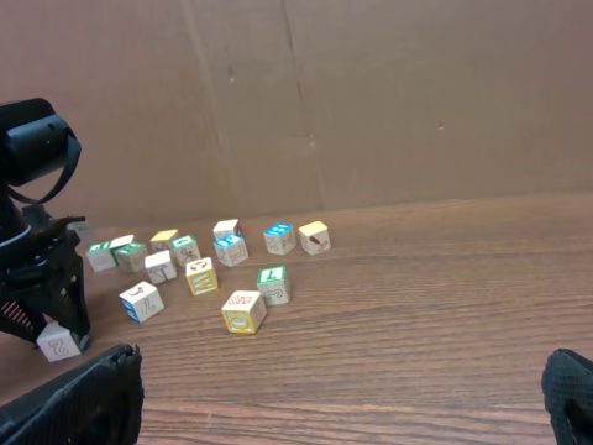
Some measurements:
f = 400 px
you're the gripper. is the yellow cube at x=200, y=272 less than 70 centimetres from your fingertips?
Yes
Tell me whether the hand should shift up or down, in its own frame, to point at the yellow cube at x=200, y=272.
Down
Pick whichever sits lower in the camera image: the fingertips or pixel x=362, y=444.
Pixel x=362, y=444
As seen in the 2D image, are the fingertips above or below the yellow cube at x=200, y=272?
Below
